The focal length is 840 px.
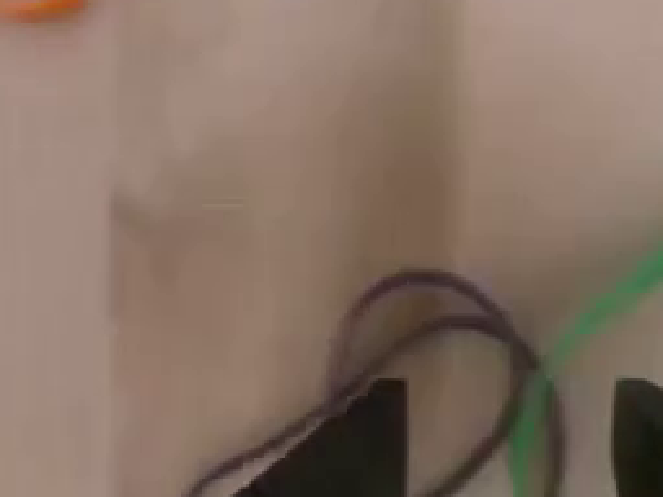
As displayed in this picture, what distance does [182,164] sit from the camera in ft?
0.410

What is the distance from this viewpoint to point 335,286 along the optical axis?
4.84 inches

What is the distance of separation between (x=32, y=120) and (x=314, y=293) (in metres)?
0.048

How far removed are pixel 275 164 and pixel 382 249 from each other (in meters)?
0.019

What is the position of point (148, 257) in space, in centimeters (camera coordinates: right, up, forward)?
(-2.6, -0.1, 12.7)

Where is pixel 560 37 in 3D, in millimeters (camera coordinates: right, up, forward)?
(32, 29, 114)

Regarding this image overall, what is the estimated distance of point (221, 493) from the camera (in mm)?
129

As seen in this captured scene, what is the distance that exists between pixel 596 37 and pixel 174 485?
9.0cm

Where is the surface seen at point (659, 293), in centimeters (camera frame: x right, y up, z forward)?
(4.7, -0.6, 11.5)

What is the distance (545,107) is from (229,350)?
2.27 inches

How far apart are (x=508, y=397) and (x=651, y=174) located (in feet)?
0.124

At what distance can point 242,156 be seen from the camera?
0.123 m

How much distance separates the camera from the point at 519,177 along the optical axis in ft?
0.383

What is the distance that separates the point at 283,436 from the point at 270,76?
0.053 m

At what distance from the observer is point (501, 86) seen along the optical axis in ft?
0.380

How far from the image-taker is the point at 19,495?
13.5cm

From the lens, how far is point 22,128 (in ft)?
0.422

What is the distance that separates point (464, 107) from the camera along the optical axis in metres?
0.117
